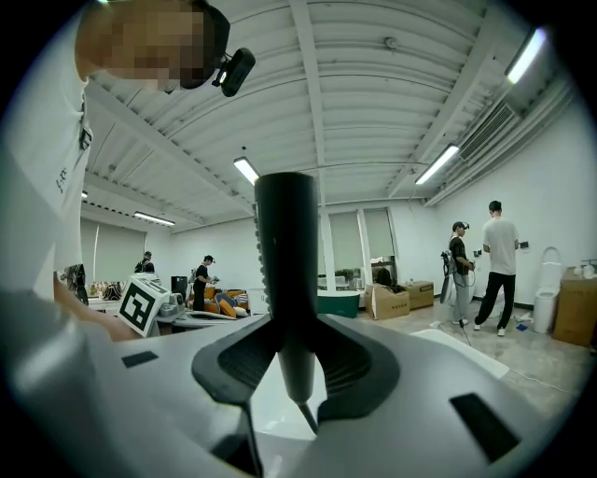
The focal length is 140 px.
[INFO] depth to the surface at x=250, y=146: 1.64 meters
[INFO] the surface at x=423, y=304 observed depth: 2.23 meters
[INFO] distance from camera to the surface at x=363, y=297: 2.94 meters
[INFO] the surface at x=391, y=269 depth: 3.19 meters
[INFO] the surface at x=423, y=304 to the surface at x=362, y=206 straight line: 2.67 meters
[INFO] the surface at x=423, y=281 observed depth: 2.56 meters
